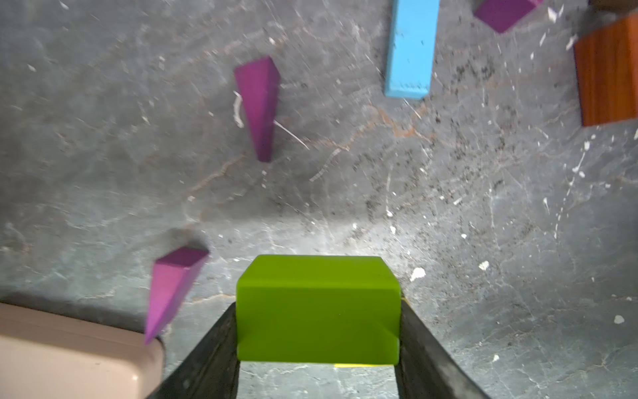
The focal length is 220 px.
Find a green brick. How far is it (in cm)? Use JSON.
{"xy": [320, 306], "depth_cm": 7.9}
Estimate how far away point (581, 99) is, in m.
0.164
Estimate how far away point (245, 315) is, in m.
0.080
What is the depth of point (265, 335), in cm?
8.0
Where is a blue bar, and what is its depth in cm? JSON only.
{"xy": [415, 14], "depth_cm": 15.1}
